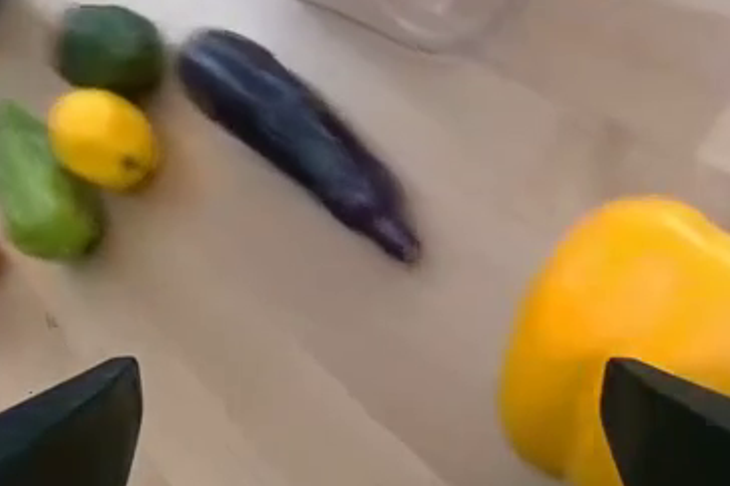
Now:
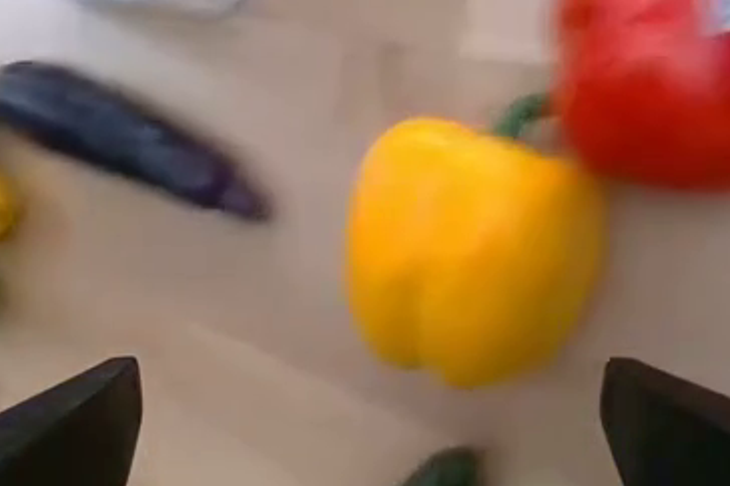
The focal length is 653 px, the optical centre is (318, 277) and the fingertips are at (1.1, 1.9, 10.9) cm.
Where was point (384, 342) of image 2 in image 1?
[525, 433]
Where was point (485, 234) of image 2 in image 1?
[717, 348]
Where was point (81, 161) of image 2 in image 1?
[239, 141]
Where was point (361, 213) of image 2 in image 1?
[557, 280]
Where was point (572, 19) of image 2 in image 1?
out of view
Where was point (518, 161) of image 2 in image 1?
out of view
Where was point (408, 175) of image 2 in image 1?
[636, 255]
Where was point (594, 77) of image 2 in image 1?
out of view
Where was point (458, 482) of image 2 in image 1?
out of view
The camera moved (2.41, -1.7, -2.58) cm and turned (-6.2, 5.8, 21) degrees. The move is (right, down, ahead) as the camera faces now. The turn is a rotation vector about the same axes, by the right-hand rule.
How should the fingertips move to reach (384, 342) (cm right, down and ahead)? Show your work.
Same point in image 1: (525, 433)
Lens distortion: small
Corrected for the turn = (525, 433) rotated by (6.2, -5.8, -21) degrees = (481, 289)
Shift in x = 481 − 384 = 97 px
Pixels from centre = 481 − 318 = 163 px
Depth = (focal length × move right − pixels from centre × move ahead) / shift = (653 × 2.41 − 163 × (-2.58)) / 97 = (1573.73 − (-420.54)) / 97 = 1994.27 / 97 = 20.6 cm
Right of the camera = (x − centre x) × depth / focal length = (384 − 318) × 20.6 / 653 = 2.1 cm
Down from the camera = (y − centre y) × depth / focal length = (342 − 277) × 20.6 / 653 = 2.1 cm
From the fingertips = (right, down, depth) − fingertips = (2.1, 2.1, 20.6) − (1.1, 1.9, 10.9) = (1.0, 0.2, 9.7) cm
If I closed now, would that point be between the fingertips? no
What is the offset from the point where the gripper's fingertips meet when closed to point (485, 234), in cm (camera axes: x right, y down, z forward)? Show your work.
Same point in image 1: (717, 348)
Lens distortion: small
Corrected for the turn = (717, 348) rotated by (6.2, -5.8, -21) degrees = (621, 148)
Shift in x = 621 − 485 = 136 px
Pixels from centre = 621 − 318 = 303 px
Depth = (focal length × move right − pixels from centre × move ahead) / shift = (653 × 2.41 − 303 × (-2.58)) / 136 = (1573.73 − (-781.74)) / 136 = 2355.47 / 136 = 17.3 cm
Right of the camera = (x − centre x) × depth / focal length = (485 − 318) × 17.3 / 653 = 4.4 cm
Down from the camera = (y − centre y) × depth / focal length = (234 − 277) × 17.3 / 653 = -1.1 cm
From the fingertips = (right, down, depth) − fingertips = (4.4, -1.1, 17.3) − (1.1, 1.9, 10.9) = (3.3, -3.0, 6.4) cm
If I closed now, would that point be between the fingertips? no
